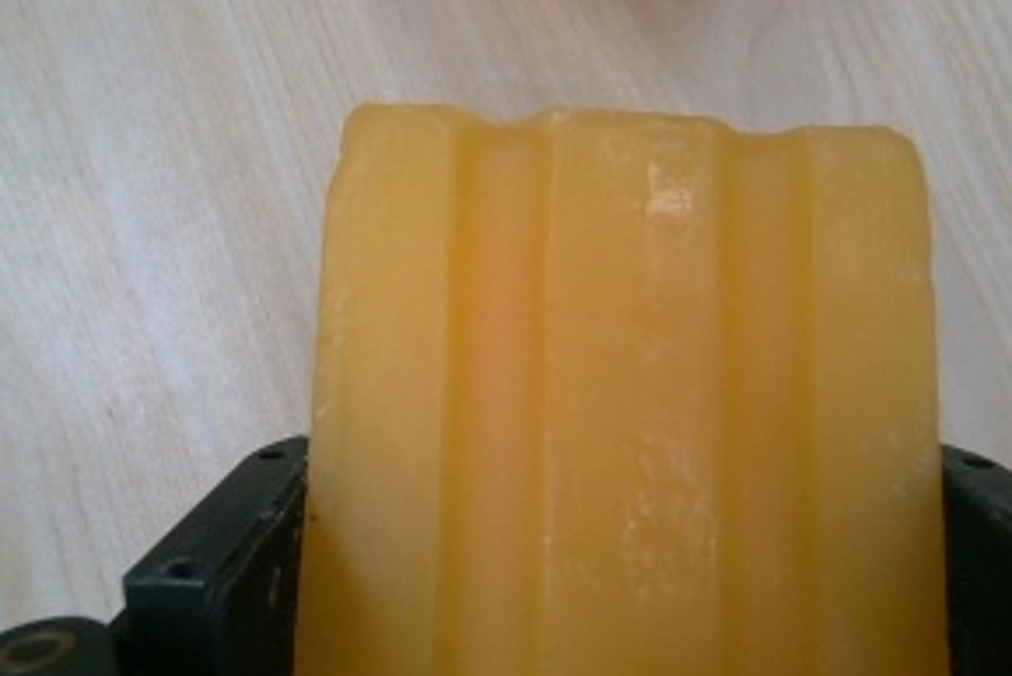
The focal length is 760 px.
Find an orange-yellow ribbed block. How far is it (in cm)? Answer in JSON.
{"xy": [625, 639], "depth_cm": 7.7}
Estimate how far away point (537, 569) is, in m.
0.078
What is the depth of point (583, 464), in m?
0.078
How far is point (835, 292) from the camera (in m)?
0.082
